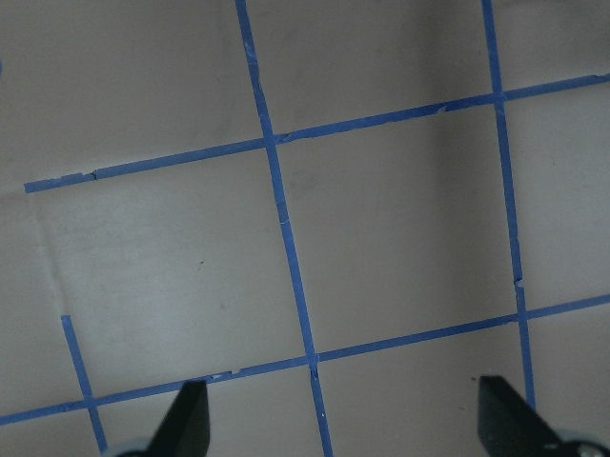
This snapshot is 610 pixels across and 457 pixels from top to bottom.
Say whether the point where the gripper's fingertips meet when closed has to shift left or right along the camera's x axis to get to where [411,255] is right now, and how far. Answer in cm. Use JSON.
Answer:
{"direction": "right", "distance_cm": 10.0}

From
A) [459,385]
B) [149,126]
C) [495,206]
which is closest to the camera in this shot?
[149,126]

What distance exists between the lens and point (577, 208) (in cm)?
47.6

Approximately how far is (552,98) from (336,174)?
23.6 centimetres

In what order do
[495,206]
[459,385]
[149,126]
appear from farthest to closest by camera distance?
[459,385] → [495,206] → [149,126]

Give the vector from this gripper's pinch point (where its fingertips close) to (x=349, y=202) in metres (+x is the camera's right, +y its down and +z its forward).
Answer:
(0.032, -0.085, 0.303)

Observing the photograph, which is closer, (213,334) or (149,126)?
(149,126)

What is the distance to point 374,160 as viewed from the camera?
45.7cm

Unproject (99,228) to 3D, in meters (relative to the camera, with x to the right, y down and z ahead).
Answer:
(-0.213, 0.000, 0.455)

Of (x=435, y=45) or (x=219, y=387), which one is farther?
(x=219, y=387)

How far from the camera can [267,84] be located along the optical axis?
0.440m

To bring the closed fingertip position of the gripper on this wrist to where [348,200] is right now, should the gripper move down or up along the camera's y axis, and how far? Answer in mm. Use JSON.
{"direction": "up", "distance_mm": 87}

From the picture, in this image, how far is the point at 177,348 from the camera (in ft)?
1.573

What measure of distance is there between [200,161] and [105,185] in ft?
0.326

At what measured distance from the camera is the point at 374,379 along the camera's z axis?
19.56 inches

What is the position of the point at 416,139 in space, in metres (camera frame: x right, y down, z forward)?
(0.112, -0.092, 0.456)

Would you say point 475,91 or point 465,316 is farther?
point 465,316

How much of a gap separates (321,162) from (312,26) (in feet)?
0.434

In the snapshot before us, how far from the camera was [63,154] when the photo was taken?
0.441m

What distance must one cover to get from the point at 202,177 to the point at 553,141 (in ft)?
1.202

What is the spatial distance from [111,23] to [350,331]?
0.395m

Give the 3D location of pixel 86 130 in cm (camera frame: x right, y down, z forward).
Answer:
(-21.9, -9.7, 43.9)

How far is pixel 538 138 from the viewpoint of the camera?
1.515 feet

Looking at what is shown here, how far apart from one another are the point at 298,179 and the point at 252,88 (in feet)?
0.333

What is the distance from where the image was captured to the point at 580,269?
0.487 metres

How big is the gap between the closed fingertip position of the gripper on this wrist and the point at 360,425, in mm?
386

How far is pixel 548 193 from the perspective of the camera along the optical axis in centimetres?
47.2
